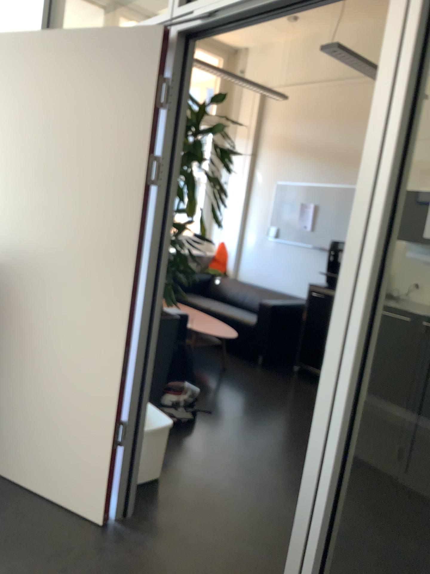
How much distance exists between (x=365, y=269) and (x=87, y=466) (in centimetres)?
156

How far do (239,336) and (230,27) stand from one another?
11.3 ft

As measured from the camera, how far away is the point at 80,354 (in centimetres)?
212

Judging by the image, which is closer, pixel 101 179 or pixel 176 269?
pixel 101 179

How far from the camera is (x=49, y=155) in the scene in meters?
2.13

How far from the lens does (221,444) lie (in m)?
3.07

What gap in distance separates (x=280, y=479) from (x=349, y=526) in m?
0.45

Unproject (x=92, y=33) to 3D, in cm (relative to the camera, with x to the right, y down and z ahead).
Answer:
(-51, -103, 199)

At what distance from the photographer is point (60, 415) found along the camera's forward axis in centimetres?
220

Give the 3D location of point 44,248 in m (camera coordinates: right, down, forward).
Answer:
(-0.77, -0.16, 2.18)

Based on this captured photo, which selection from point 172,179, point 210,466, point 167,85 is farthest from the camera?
point 210,466

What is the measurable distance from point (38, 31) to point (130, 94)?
1.98ft

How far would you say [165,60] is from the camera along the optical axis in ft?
6.17

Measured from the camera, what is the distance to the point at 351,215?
1285 mm

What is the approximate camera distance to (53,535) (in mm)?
2027

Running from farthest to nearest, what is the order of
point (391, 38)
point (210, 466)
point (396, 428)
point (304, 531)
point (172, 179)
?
1. point (396, 428)
2. point (210, 466)
3. point (172, 179)
4. point (304, 531)
5. point (391, 38)

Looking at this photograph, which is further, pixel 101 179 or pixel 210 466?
pixel 210 466

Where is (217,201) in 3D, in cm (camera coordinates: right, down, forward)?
(1, -51, 297)

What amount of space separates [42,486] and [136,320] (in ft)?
3.12

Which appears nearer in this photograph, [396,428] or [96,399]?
[96,399]

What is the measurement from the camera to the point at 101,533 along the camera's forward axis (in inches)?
81.9

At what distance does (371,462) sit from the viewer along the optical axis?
3.13 meters

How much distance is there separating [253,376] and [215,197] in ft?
6.74
